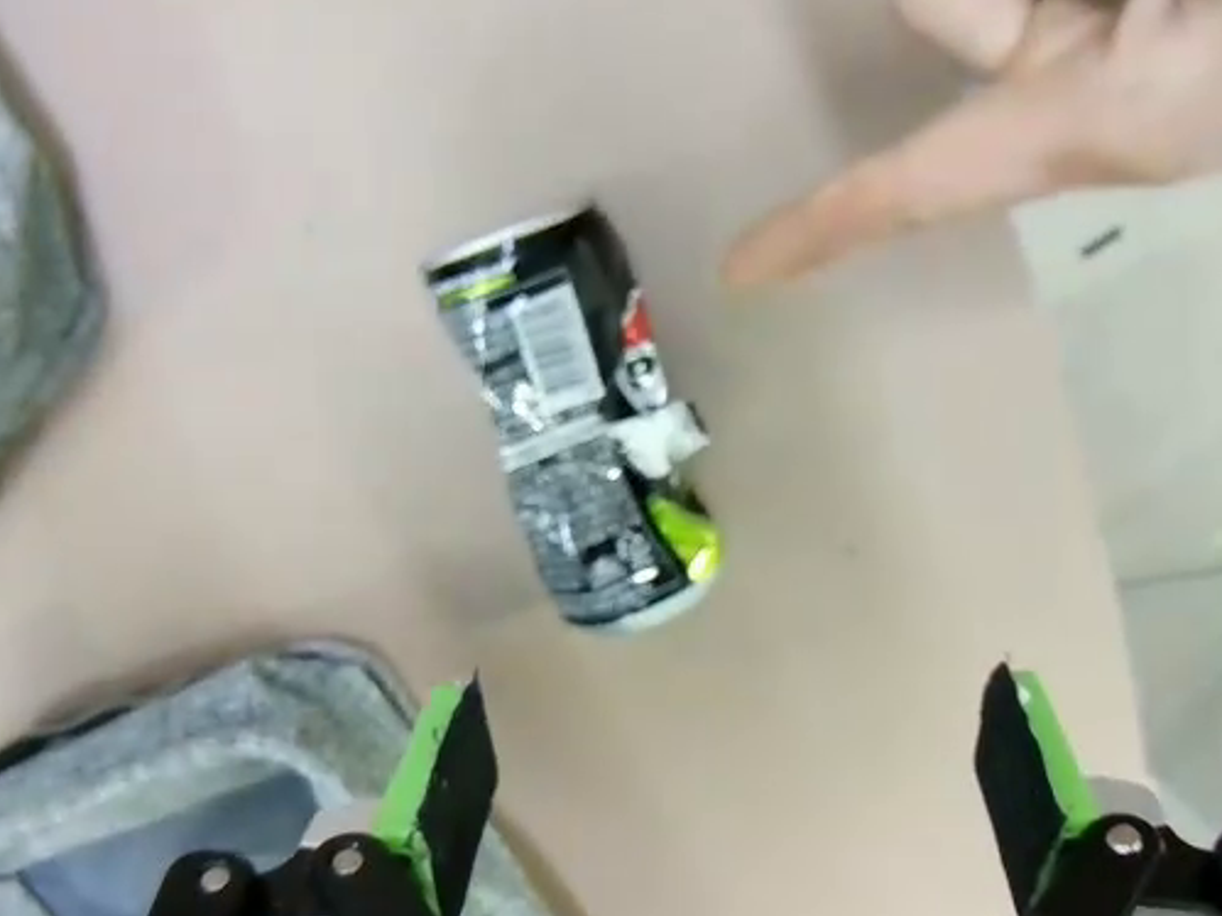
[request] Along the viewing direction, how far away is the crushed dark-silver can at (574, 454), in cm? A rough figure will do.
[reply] I'd estimate 23 centimetres.
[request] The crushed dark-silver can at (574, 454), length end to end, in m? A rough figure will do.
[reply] Best guess, 0.11 metres.
